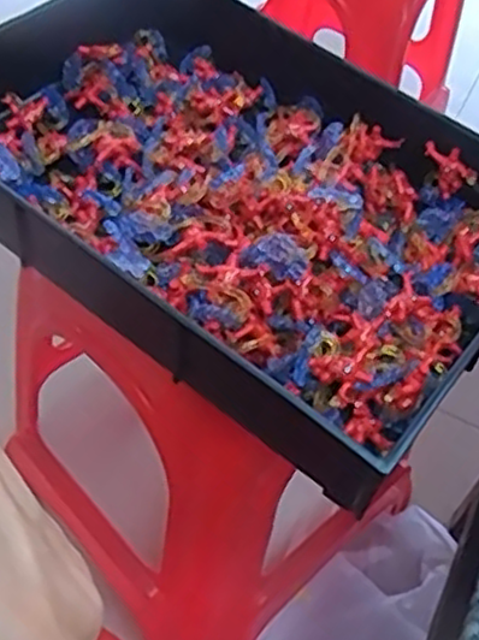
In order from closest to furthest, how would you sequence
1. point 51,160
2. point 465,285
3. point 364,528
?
point 465,285
point 51,160
point 364,528

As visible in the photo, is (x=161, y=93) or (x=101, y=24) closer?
(x=161, y=93)

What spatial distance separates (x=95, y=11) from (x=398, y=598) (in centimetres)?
73.0

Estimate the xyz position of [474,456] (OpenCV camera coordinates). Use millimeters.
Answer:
(344, 199, 1180)

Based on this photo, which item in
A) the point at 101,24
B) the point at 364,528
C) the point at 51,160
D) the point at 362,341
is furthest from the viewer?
the point at 364,528

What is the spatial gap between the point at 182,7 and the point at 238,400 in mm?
456

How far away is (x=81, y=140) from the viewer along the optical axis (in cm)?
68.9

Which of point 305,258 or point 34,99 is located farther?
point 34,99

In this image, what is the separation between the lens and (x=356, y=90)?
2.347ft

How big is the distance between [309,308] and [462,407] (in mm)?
677

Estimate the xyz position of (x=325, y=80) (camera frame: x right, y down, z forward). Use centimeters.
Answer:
(7.9, -22.1, 73.6)

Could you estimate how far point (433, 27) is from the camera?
57.36 inches

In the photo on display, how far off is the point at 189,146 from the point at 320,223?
0.17m

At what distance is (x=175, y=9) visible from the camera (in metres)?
0.81

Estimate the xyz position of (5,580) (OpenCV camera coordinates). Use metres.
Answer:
(-0.050, 0.056, 0.181)

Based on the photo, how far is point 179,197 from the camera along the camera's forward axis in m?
0.64

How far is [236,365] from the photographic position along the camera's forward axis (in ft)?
1.65

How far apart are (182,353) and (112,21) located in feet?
1.49

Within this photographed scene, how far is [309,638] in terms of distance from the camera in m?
0.95

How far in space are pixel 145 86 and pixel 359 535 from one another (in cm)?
62.7

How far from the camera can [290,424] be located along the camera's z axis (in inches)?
19.99

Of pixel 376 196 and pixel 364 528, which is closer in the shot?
pixel 376 196

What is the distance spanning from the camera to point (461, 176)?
678 mm
